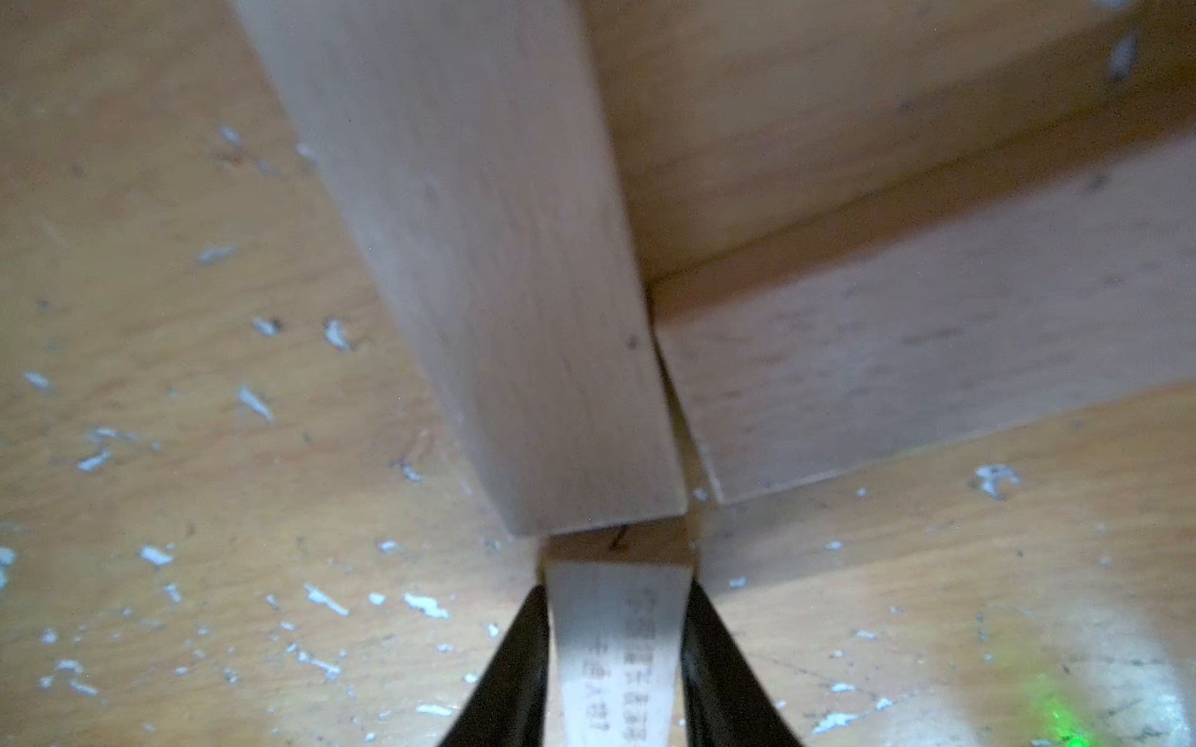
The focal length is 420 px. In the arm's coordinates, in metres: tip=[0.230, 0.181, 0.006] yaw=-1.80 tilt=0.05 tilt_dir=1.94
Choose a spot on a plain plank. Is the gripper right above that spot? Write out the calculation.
Plain plank: pixel (949, 312)
Spot straight below the gripper: (604, 609)
Gap right in the image: about 0.042 m
Gap up in the image: about 0.071 m
Image right, in the arm's axes = (cos(yaw), sin(yaw)) = (cos(-1.80), sin(-1.80)) = (-0.227, -0.974)
Image up, in the arm's axes = (-sin(yaw), cos(yaw)) = (0.974, -0.227)
Move = gap right * image right + gap up * image up = 0.042 * (-0.227, -0.974) + 0.071 * (0.974, -0.227) = (0.060, -0.057) m
Target = tip + move = (0.230, 0.181) + (0.060, -0.057) = (0.290, 0.124) m
Distance to move = sqrt(0.060^2 + (-0.057)^2) = 0.083 m
Lined up (within 0.02 m)? 0.083 >= 0.02, so no
